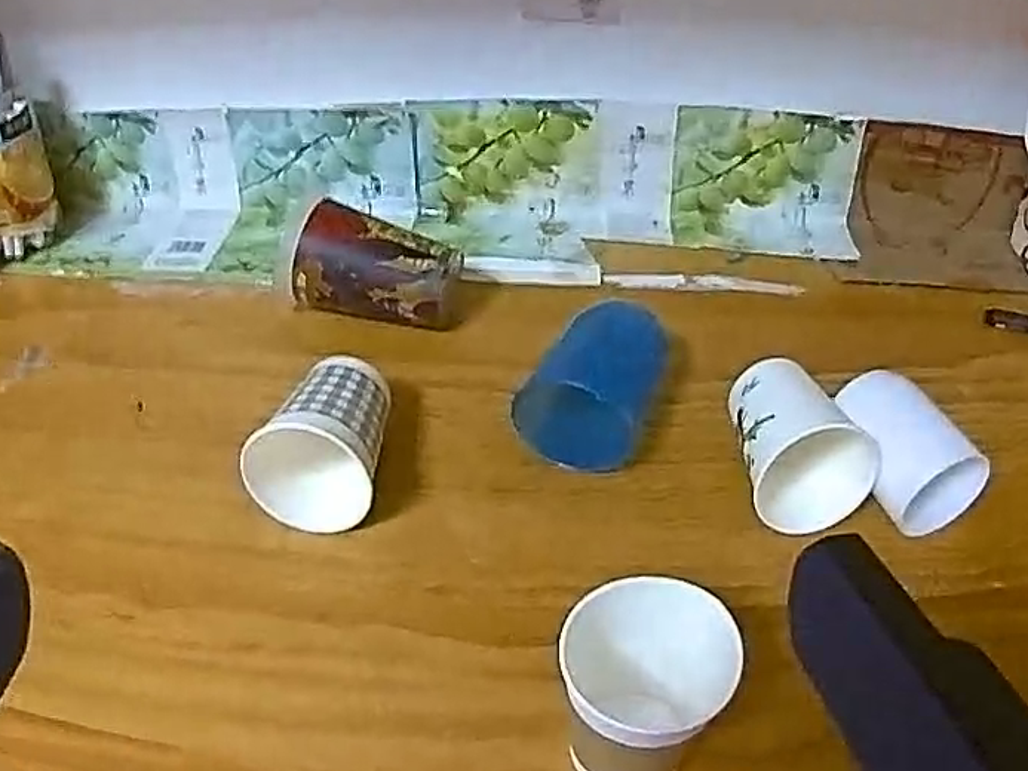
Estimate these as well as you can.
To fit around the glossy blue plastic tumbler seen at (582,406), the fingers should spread seven centimetres.
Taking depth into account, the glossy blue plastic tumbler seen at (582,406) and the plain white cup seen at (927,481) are twenty centimetres apart.
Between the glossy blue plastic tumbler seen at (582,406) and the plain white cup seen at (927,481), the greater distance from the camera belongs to the glossy blue plastic tumbler.
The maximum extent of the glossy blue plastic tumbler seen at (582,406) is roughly eleven centimetres.
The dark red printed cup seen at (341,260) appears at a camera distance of sixty-one centimetres.
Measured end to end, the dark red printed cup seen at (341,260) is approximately twelve centimetres.
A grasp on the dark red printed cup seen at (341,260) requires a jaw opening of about seven centimetres.
